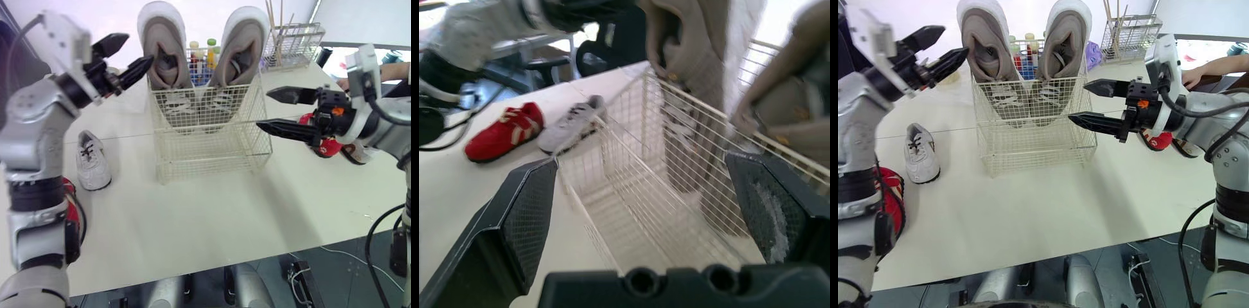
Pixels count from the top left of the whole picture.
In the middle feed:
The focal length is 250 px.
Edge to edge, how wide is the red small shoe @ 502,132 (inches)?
2.5 in or so.
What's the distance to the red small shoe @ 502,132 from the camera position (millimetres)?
479 mm or so.
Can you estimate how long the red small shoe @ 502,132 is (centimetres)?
Approximately 15.9 cm.
